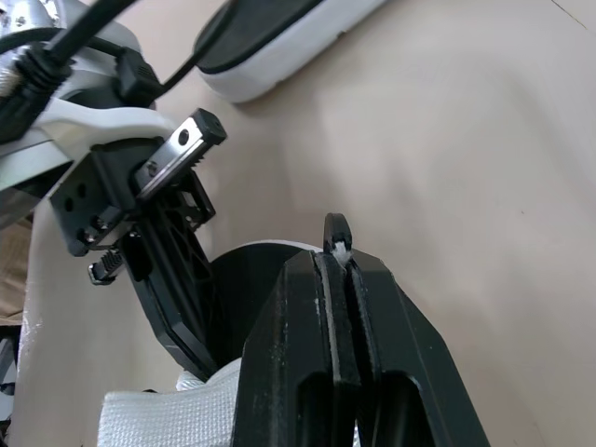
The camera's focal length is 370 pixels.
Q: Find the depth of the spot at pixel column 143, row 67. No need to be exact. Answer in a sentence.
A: The distance between the lens and the spot at pixel column 143, row 67 is 0.17 m.
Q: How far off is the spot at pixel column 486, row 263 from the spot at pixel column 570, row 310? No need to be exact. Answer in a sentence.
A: The segment joining the spot at pixel column 570, row 310 and the spot at pixel column 486, row 263 has a length of 0.03 m.
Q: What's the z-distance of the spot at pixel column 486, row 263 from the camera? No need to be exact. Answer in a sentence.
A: The photo places the spot at pixel column 486, row 263 at a depth of 0.13 m.
